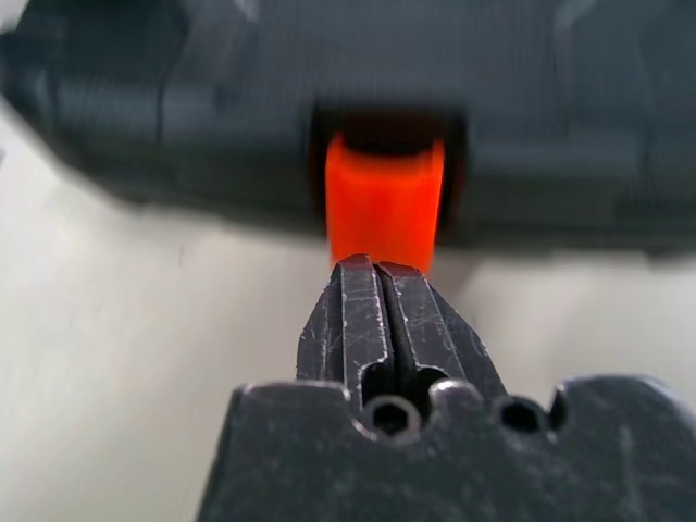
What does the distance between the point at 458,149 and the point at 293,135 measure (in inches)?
1.54

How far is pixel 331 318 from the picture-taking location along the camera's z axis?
7.3 cm

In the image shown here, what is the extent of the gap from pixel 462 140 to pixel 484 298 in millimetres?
57

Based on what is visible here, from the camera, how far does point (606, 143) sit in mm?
93

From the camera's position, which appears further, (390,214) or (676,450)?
(390,214)

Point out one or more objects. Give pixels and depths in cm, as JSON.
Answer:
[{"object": "latch", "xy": [385, 196], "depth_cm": 9.1}]

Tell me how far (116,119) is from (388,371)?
0.10 m

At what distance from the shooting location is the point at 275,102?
0.331 feet

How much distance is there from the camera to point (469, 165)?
0.10m

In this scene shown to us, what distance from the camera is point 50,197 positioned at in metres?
0.17

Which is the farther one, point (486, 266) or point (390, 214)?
point (486, 266)

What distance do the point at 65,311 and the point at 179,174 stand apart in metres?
0.07

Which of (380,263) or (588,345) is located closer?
(380,263)

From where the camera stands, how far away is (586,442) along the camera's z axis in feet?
0.15

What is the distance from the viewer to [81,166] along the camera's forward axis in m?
0.13

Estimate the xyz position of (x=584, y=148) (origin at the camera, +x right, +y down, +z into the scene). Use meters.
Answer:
(0.054, -0.025, 0.094)

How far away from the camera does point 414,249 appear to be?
100 mm

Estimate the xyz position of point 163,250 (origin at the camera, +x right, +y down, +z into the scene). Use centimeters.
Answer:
(-6.5, -0.3, 15.3)
